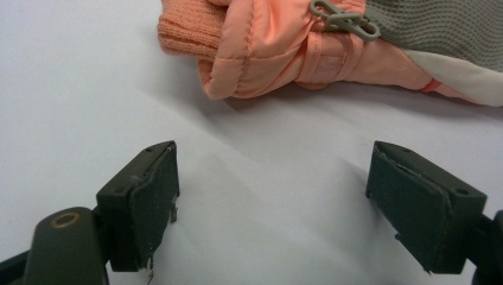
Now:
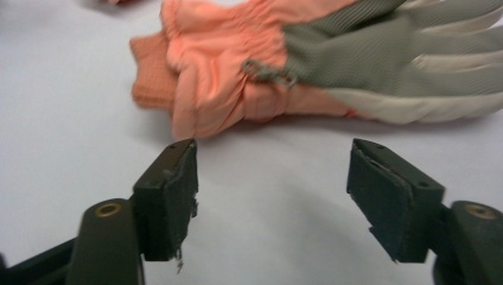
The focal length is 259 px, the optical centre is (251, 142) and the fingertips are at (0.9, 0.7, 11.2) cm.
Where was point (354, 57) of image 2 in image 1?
[455, 12]
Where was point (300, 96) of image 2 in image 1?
[375, 57]
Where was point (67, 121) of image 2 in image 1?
[65, 66]
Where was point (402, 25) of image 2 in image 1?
out of view
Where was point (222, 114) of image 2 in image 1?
[274, 69]
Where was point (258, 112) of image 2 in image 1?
[316, 72]
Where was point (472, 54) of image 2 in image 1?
out of view
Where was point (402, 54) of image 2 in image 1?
out of view
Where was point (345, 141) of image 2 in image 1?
[413, 123]
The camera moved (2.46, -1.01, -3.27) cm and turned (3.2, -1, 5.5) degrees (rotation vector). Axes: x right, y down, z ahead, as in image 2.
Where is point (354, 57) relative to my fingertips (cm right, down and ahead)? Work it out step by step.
Match in image 1: (455, 12)
Lens distortion: small
Corrected for the turn = (455, 12) rotated by (-3.2, 1, -5.5) degrees = (444, 9)
Parallax in x = 444 − 354 = 90 px
Pixels from centre = 444 − 251 = 193 px
Depth = (focal length × move right − pixels from centre × move ahead) ÷ parallax = (259 × 2.46 − 193 × (-3.27)) ÷ 90 = (637.14 − (-631.11)) ÷ 90 = 1268.25 ÷ 90 = 14.1 cm
Right of the camera = (x − centre x) × depth ÷ focal length = (354 − 251) × 14.1 ÷ 259 = 5.6 cm
Down from the camera = (y − centre y) × depth ÷ focal length = (57 − 142) × 14.1 ÷ 259 = -4.6 cm
From the fingertips = (right, down, depth) − fingertips = (5.6, -4.6, 14.1) − (0.9, 0.7, 11.2) = (4.7, -5.3, 2.9) cm
Between the fingers? no
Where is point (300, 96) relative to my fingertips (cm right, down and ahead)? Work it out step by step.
Match in image 1: (375, 57)
Lens distortion: small
Corrected for the turn = (375, 57) rotated by (-3.2, 1, -5.5) degrees = (370, 61)
Parallax in x = 370 − 300 = 70 px
Pixels from centre = 370 − 251 = 119 px
Depth = (focal length × move right − pixels from centre × move ahead) ÷ parallax = (259 × 2.46 − 119 × (-3.27)) ÷ 70 = (637.14 − (-389.13)) ÷ 70 = 1026.27 ÷ 70 = 14.7 cm
Right of the camera = (x − centre x) × depth ÷ focal length = (300 − 251) × 14.7 ÷ 259 = 2.8 cm
Down from the camera = (y − centre y) × depth ÷ focal length = (96 − 142) × 14.7 ÷ 259 = -2.6 cm
From the fingertips = (right, down, depth) − fingertips = (2.8, -2.6, 14.7) − (0.9, 0.7, 11.2) = (1.9, -3.3, 3.5) cm
Between the fingers? no
